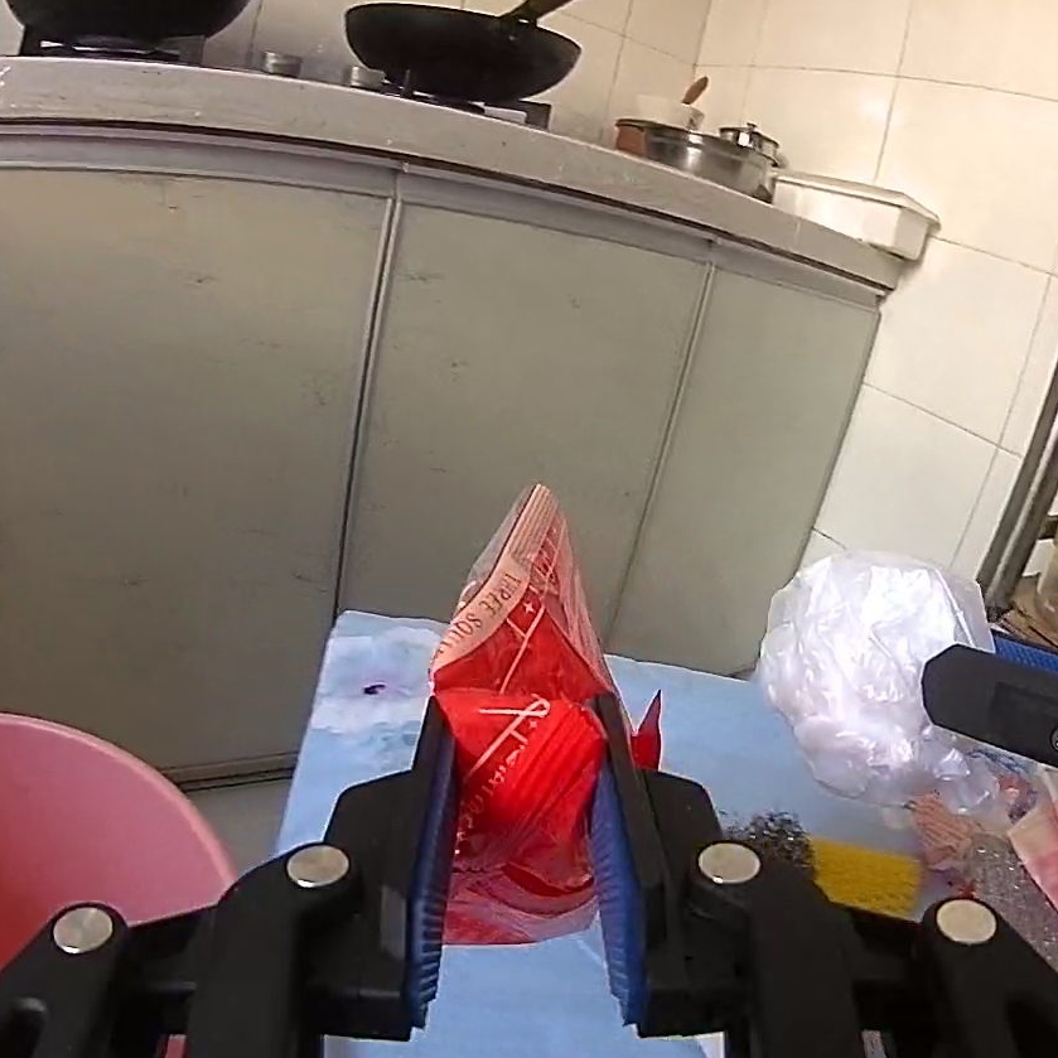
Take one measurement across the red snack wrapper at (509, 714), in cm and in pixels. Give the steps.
Actual size ≈ 2.1 cm
Opposite edges: (446, 718), (590, 711)
Apparent size = √((590 - 446)² + (718 - 711)²) = 144 px
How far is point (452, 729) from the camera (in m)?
0.109
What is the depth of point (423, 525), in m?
0.837
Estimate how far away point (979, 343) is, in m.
0.949
